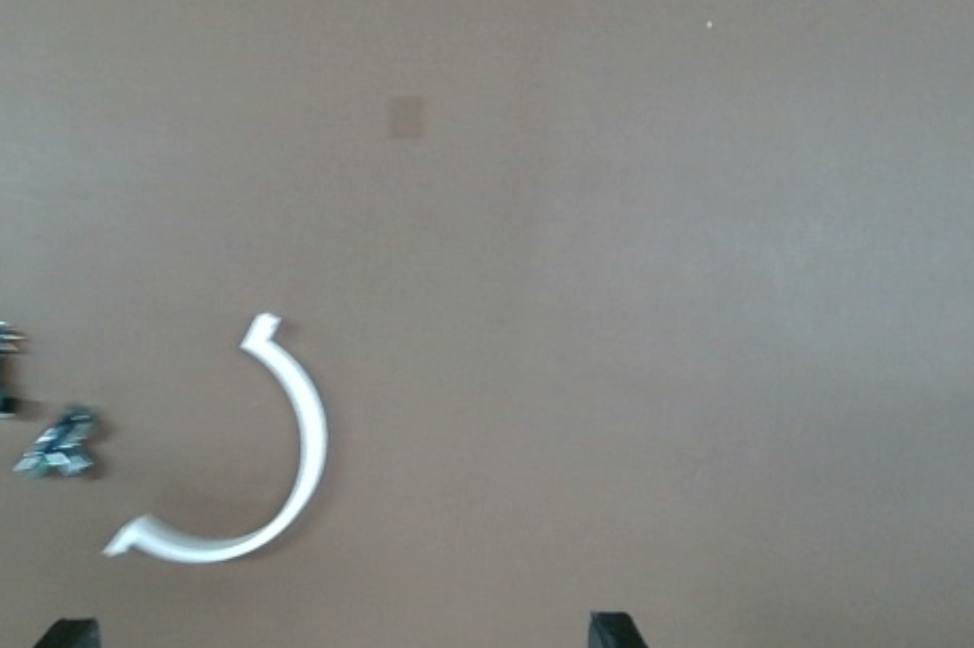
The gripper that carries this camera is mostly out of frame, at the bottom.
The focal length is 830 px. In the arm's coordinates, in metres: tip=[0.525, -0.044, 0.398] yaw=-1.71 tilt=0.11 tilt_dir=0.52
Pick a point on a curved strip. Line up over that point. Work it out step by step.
Curved strip: pixel (150, 536)
Where the gripper would land: (426, 410)
Gap right in the picture ≈ -0.193 m
Gap up in the picture ≈ -0.085 m
Picture right, in the arm's axes = (cos(yaw), sin(yaw)) = (cos(-1.71), sin(-1.71)) = (-0.139, -0.990)
Picture up, in the arm's axes = (-sin(yaw), cos(yaw)) = (0.990, -0.139)
Move = gap right × picture right + gap up × picture up = -0.193 × (-0.139, -0.990) + (-0.085) × (0.990, -0.139) = (-0.057, 0.203) m
Target = tip + move = (0.525, -0.044) + (-0.057, 0.203) = (0.468, 0.159) m
Length of the move = √((-0.057)² + 0.203²) = 0.211 m
Lined up to begin with (within 0.02 m)? 0.211 ≥ 0.02, so no
